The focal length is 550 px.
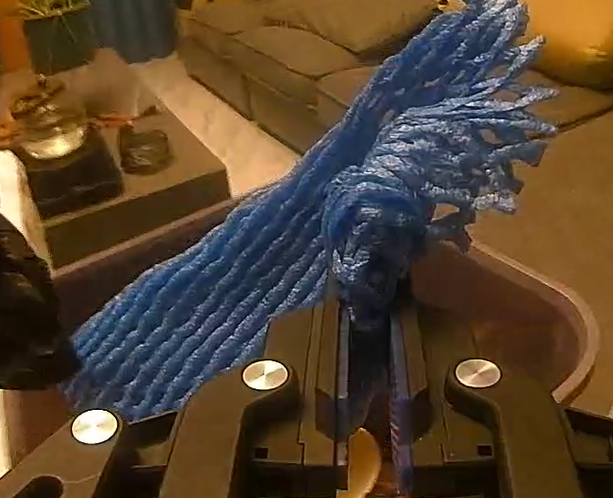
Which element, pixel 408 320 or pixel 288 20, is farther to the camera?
pixel 288 20

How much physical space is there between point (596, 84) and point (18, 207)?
1287mm

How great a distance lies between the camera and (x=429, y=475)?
7.3 cm

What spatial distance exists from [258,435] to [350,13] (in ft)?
5.861

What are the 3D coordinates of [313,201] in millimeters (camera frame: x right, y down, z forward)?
(2, -11, 130)

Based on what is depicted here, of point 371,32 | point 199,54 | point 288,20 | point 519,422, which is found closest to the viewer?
point 519,422

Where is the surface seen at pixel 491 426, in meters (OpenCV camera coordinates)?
(0.026, 0.027, 0.075)

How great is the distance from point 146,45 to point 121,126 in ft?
6.983

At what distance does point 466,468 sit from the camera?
0.072 meters

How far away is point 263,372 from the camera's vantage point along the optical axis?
0.084 meters

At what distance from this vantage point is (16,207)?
46.9 centimetres

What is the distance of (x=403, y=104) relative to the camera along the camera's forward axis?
4.46 inches

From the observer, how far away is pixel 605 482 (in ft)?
0.213

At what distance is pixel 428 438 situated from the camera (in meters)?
0.077

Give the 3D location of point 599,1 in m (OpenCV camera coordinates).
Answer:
(0.757, -0.615, 1.184)

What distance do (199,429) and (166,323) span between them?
0.073m

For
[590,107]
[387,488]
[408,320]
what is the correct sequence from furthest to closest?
[590,107] > [387,488] > [408,320]

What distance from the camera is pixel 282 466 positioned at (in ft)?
0.242

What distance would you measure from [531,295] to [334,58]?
4.805 ft

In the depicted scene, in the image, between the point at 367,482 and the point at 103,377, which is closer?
the point at 103,377

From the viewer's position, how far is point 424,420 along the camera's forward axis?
0.079 meters

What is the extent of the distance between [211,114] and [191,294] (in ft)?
7.423

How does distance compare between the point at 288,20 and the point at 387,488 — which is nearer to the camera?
the point at 387,488
